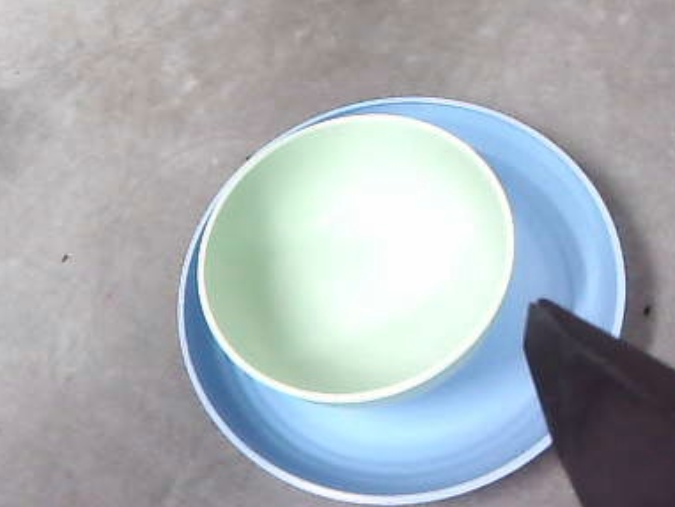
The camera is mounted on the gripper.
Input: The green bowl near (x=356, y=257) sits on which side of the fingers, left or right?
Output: Right, as far as I can tell.
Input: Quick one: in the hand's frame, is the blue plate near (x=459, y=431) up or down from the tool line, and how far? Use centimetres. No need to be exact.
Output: The gripper should go 16 centimetres down.
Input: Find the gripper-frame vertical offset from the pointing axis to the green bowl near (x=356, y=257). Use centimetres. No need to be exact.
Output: It's 12 centimetres down in the gripper's frame.
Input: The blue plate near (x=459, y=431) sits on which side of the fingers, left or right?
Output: Right, as far as I can tell.
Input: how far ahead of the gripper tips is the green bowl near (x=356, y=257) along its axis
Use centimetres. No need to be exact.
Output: About 23 centimetres.
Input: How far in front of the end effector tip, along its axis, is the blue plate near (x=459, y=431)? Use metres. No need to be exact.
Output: That'd be 0.16 metres.
